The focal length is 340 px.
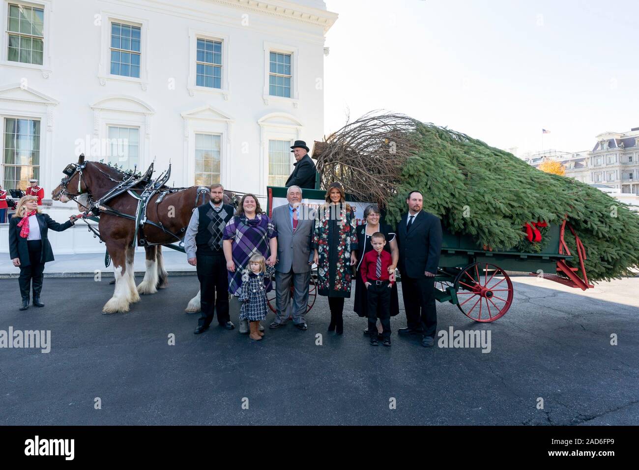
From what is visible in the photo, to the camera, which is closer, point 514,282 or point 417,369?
point 417,369

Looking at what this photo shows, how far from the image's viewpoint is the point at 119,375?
136 inches

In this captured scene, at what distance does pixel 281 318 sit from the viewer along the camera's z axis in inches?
197

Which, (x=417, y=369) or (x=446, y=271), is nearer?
(x=417, y=369)

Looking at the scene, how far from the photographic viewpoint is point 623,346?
14.5 ft

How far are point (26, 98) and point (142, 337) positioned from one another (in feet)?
38.4

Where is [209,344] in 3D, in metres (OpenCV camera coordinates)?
(-1.37, 1.37, 4.29)

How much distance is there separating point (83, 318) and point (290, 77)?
12.7 m

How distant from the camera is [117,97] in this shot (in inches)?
478

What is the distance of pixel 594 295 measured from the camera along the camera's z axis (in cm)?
757

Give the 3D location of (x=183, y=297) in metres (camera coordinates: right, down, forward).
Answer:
(-2.69, 1.22, 6.75)

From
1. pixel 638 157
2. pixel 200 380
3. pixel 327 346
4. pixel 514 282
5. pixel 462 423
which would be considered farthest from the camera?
pixel 638 157

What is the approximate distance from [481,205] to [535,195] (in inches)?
32.1

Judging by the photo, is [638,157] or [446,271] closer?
[446,271]

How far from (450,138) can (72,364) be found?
18.5 feet

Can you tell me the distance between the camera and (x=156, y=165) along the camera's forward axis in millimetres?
12711

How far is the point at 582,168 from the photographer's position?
66.6 meters

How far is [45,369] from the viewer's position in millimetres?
3588

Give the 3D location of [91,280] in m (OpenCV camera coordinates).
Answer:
(-5.55, 1.11, 8.34)

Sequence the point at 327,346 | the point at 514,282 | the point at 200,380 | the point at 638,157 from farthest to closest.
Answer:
the point at 638,157 → the point at 514,282 → the point at 327,346 → the point at 200,380

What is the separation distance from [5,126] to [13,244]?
8.58 metres
